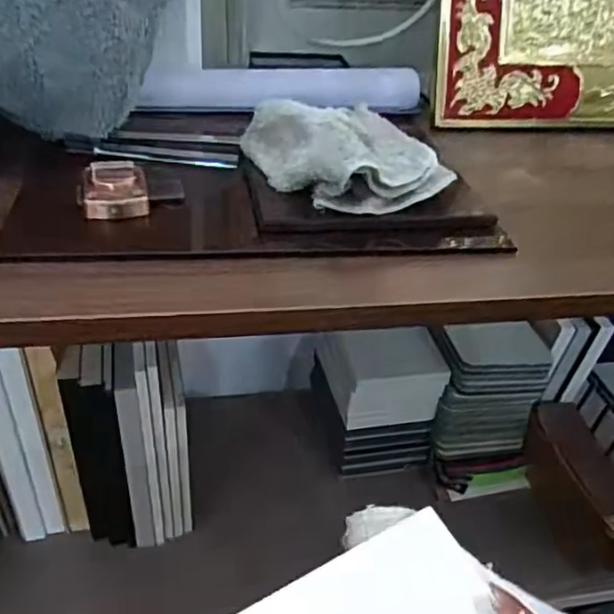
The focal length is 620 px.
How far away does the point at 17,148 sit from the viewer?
17.06 inches

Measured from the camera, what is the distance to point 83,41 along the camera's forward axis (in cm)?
37.8

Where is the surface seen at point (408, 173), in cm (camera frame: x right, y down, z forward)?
(6.2, -8.2, 37.7)

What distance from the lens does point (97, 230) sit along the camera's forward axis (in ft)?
1.193

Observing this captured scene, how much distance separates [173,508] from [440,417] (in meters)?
0.286

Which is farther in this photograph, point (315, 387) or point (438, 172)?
point (315, 387)

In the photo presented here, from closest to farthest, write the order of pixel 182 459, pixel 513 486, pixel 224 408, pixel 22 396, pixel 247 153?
pixel 247 153 → pixel 22 396 → pixel 182 459 → pixel 513 486 → pixel 224 408

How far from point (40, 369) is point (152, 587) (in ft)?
1.068

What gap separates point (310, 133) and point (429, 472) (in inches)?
16.51

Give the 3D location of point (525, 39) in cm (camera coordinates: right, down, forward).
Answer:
(18.8, -23.0, 53.1)

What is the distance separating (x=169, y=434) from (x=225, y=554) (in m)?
0.269

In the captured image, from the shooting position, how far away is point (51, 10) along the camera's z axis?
0.361m

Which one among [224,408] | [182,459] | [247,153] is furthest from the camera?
[224,408]

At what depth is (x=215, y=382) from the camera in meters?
0.784

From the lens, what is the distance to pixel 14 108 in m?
0.395

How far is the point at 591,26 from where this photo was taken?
53.7 centimetres

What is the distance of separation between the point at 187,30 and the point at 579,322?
0.471 m

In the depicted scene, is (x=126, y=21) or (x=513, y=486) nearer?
(x=126, y=21)

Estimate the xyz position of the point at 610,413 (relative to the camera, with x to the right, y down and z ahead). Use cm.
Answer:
(31.0, 10.8, 62.9)

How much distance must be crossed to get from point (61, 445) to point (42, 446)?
0.017 metres

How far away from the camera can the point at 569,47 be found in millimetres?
541

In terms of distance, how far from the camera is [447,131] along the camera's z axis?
1.786 feet

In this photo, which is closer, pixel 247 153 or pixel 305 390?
pixel 247 153
